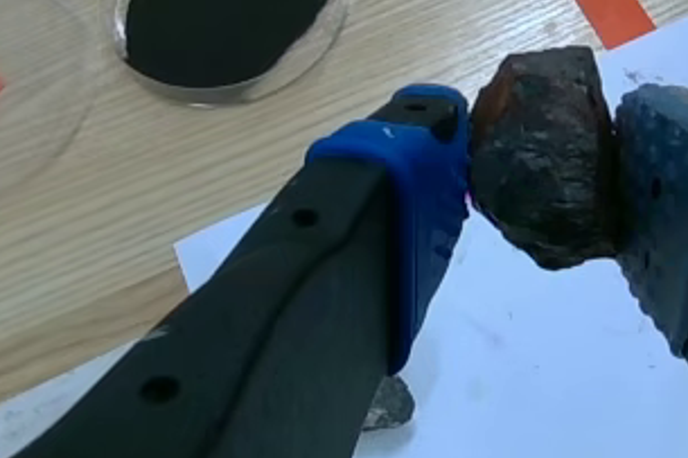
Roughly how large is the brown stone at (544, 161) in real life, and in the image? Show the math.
Actual size: about 3.4 cm
Edges: (544, 50), (544, 267)
Apparent size = 267 - 50 = 217 px
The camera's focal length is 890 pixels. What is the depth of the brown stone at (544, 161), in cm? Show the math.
Distance = focal length * actual size / apparent size = 890 * 3.4 / 217 = 13.9 cm
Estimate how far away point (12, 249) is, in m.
0.29
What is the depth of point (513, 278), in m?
0.28
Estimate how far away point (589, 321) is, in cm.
26.9
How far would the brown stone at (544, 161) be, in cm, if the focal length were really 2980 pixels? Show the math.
Distance = focal length * actual size / apparent size = 2980 * 3.4 / 217 = 46.7 cm
